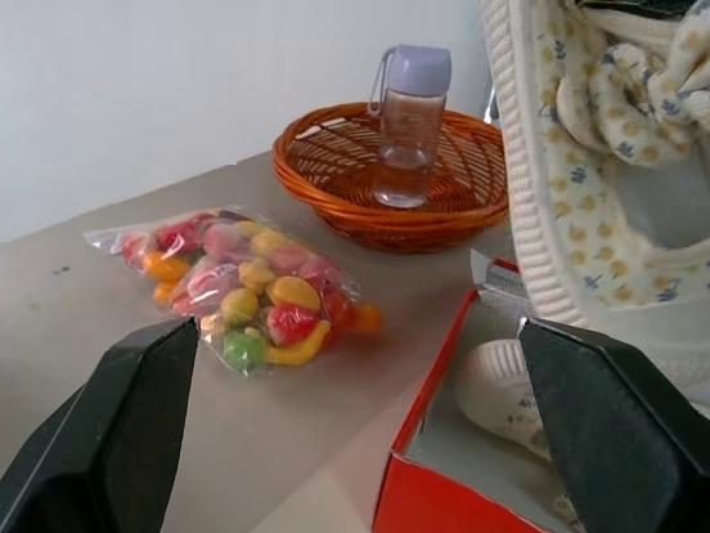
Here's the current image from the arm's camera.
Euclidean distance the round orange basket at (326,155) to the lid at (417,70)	14.2 centimeters.
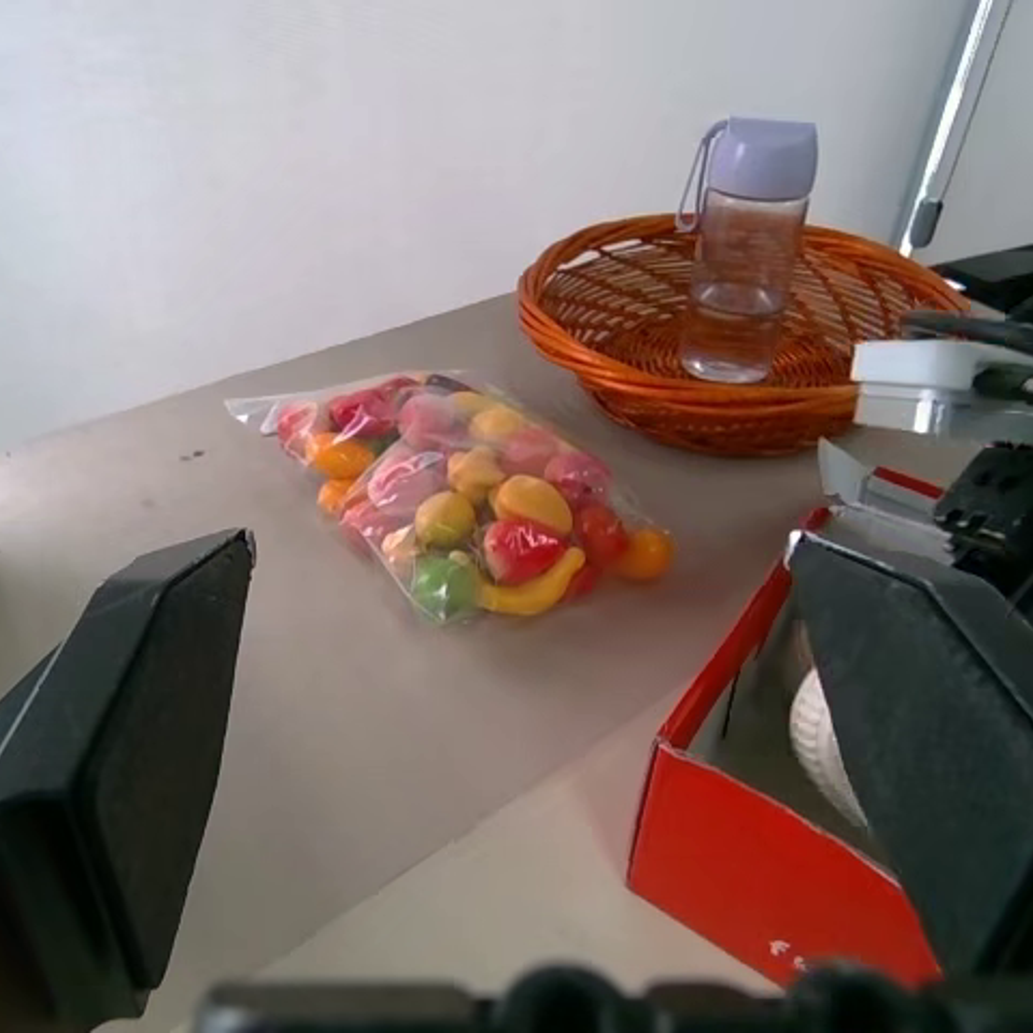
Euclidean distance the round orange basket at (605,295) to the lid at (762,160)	14.5 centimeters.
